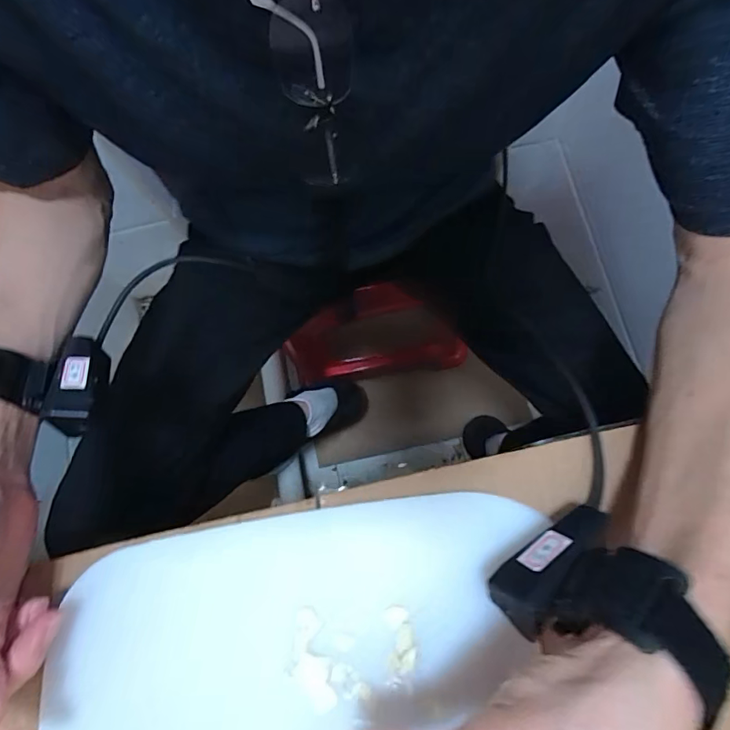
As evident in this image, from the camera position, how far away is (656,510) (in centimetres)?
21.4

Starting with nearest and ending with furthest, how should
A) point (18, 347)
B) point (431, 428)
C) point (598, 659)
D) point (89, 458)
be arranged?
point (598, 659) < point (18, 347) < point (89, 458) < point (431, 428)

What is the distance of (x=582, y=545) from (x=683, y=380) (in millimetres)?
109

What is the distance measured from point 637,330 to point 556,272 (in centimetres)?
30.1

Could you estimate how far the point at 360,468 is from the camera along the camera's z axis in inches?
41.49

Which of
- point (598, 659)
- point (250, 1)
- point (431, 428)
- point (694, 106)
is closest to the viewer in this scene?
point (598, 659)

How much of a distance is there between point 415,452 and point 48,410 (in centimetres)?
82.9

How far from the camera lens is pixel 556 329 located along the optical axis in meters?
0.541

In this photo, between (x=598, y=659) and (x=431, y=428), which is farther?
(x=431, y=428)

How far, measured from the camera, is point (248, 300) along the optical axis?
0.538m

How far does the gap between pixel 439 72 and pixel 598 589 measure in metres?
0.271

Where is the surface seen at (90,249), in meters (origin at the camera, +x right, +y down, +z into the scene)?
(-0.227, -0.095, 0.388)

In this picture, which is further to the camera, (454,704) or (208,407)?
(208,407)

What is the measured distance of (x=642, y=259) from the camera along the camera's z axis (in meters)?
0.762

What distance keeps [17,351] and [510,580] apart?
13.73 inches

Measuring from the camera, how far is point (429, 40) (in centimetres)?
23.2

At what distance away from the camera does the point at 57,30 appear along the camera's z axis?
0.226 m

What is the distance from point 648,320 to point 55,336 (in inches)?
31.00

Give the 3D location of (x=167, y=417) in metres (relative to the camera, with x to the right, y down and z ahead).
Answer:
(-0.219, 0.059, 0.514)

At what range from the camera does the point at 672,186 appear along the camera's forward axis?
0.867 ft

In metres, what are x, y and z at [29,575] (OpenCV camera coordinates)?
(-0.211, 0.133, 0.293)

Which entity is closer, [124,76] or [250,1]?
[250,1]

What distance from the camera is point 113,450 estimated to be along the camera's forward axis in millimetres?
493
